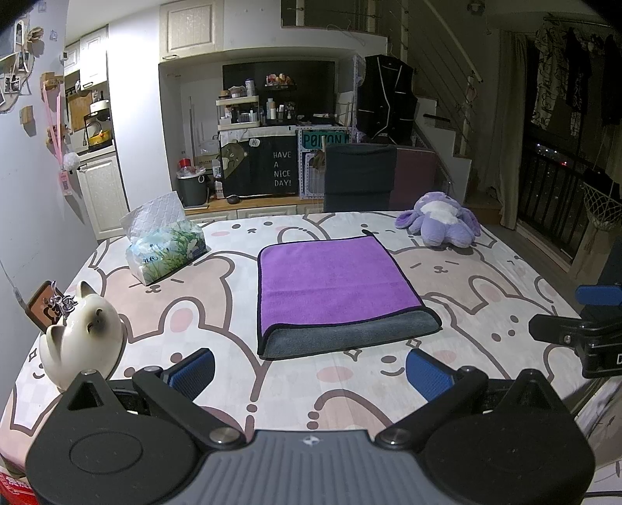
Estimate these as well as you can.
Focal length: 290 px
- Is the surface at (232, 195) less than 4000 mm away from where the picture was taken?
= yes
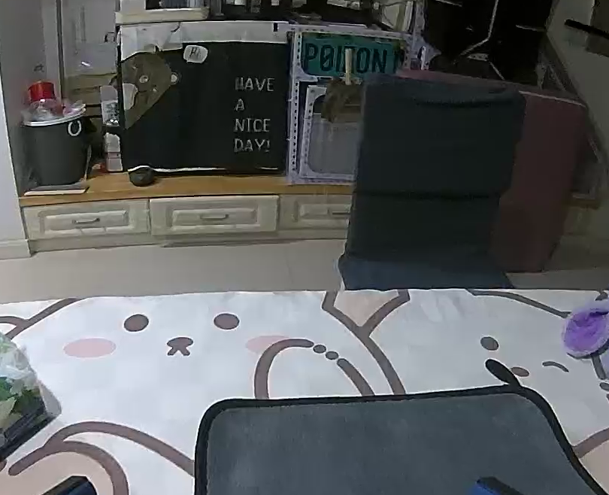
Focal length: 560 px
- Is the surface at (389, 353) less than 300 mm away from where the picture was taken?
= no
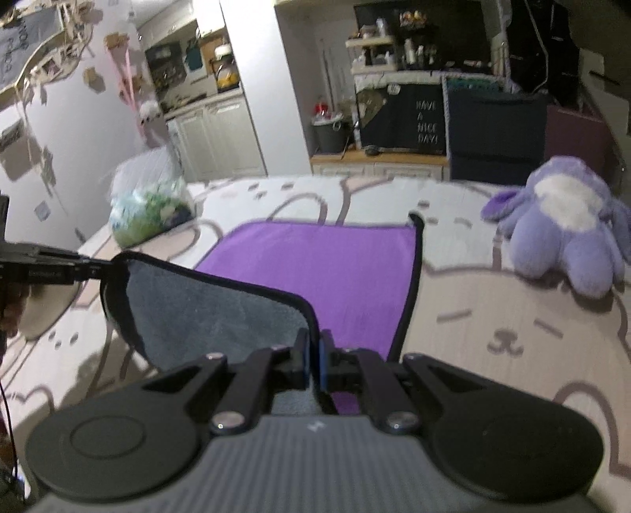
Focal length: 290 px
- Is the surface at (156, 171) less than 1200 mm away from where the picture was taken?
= yes
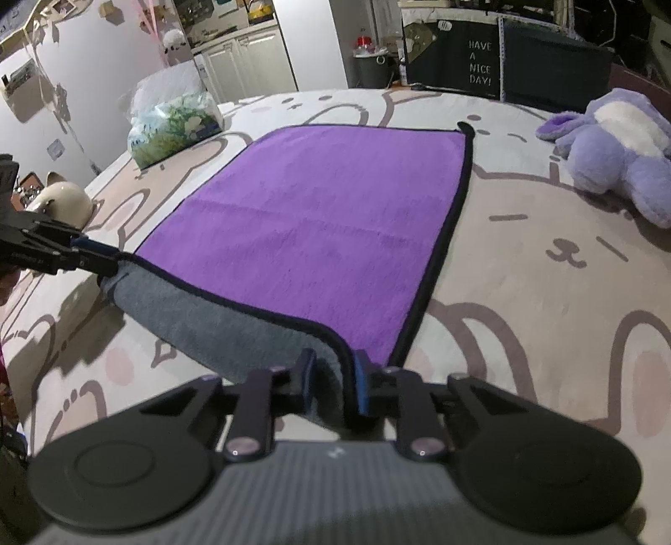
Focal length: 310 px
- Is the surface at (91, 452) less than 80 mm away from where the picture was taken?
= yes
